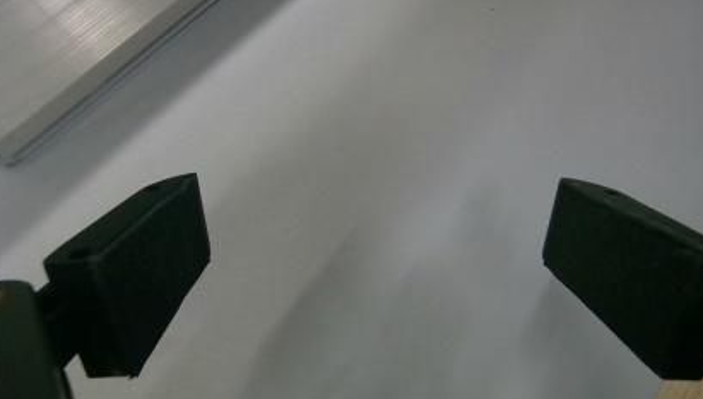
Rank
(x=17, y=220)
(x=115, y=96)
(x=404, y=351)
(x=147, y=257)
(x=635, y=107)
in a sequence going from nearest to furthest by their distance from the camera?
(x=147, y=257) → (x=404, y=351) → (x=635, y=107) → (x=17, y=220) → (x=115, y=96)

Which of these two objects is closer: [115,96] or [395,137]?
[395,137]

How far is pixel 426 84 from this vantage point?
0.171 meters

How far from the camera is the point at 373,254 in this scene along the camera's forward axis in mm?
137

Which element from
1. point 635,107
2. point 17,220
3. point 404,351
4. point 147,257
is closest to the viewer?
point 147,257

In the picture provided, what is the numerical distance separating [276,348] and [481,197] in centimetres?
9.2

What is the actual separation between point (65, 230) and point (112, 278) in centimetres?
13.1

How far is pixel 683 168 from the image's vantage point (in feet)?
0.441

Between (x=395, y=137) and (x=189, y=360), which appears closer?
(x=189, y=360)

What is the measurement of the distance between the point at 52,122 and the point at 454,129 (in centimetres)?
19.9

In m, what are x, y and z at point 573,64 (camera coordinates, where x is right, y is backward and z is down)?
(0.099, -0.164, -0.060)

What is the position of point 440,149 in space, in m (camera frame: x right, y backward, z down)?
(0.037, -0.154, -0.021)

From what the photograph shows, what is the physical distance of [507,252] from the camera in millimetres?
130

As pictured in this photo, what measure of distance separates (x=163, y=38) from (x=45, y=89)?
0.065 meters

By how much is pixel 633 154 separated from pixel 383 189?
95 mm

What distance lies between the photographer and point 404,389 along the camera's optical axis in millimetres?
115

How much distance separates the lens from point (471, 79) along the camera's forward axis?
0.168 metres

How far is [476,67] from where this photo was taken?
0.561 feet

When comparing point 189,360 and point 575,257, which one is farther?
point 189,360

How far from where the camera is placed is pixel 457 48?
0.585 feet

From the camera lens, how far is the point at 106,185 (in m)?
0.171

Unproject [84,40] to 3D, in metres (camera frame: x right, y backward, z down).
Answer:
(-0.148, -0.204, -0.088)

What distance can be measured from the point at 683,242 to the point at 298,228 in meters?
0.114
